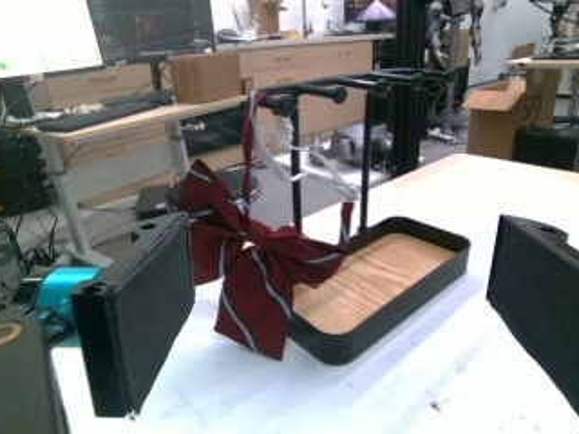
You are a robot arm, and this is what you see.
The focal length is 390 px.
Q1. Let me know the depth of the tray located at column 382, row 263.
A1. 0.392 metres

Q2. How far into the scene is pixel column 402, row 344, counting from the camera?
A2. 0.302 metres

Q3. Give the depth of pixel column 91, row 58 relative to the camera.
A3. 1.502 metres

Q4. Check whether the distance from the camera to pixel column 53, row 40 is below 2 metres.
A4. Yes

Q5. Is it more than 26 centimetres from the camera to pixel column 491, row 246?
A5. Yes

